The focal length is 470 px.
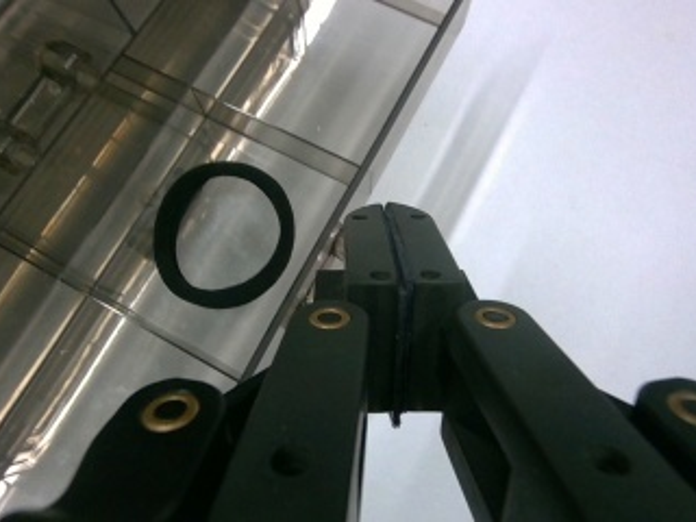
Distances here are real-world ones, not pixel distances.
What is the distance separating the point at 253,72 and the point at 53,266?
10.9cm

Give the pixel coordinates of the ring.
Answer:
(222, 235)

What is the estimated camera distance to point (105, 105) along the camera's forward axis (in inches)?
5.48

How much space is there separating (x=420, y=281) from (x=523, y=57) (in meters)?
0.168

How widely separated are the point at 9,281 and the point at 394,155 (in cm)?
14.2

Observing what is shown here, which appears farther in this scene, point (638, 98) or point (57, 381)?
point (638, 98)

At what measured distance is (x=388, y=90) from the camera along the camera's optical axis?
0.208 m

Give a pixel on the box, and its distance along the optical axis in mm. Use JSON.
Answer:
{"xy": [105, 164], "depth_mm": 149}

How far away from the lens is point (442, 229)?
186mm

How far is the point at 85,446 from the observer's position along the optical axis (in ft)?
0.574

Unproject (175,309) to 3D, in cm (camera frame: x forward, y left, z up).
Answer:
(18.8, 6.9, -1.9)

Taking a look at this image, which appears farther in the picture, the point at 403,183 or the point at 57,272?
the point at 403,183

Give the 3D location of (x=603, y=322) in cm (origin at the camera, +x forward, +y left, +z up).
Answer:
(17.0, -9.3, -2.3)

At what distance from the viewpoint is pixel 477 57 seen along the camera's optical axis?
209 millimetres

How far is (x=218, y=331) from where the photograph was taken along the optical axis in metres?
0.183

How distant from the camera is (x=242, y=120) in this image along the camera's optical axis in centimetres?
20.5

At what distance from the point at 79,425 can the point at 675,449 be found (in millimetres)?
191

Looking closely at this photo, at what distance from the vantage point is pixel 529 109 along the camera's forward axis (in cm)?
19.8

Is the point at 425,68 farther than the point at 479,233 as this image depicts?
Yes
